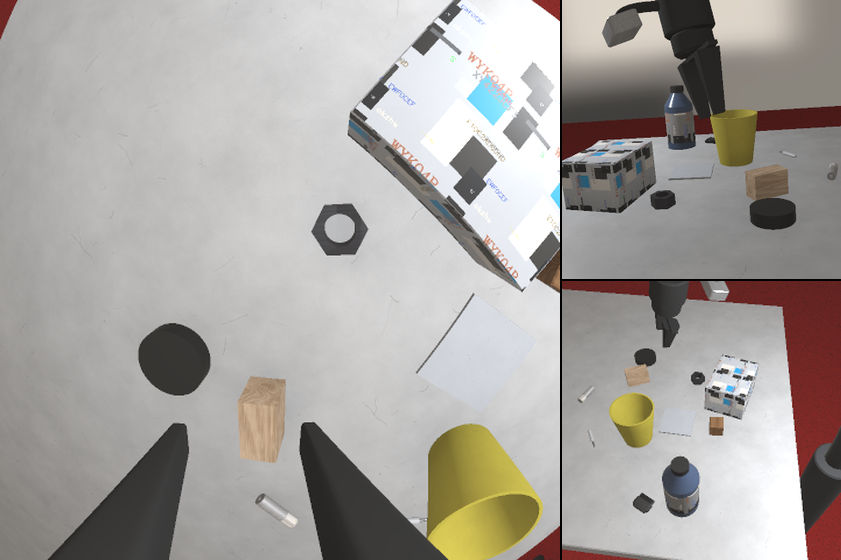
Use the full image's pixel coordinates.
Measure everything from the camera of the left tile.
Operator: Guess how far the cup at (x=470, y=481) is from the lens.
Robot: about 191mm
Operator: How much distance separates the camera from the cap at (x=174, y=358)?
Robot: about 268mm
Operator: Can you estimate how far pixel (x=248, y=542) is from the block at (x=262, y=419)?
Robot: about 240mm
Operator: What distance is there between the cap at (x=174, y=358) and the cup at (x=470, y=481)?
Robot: about 240mm
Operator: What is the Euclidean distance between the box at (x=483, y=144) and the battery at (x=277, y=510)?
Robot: about 350mm
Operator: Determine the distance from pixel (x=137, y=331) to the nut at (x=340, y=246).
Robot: about 188mm
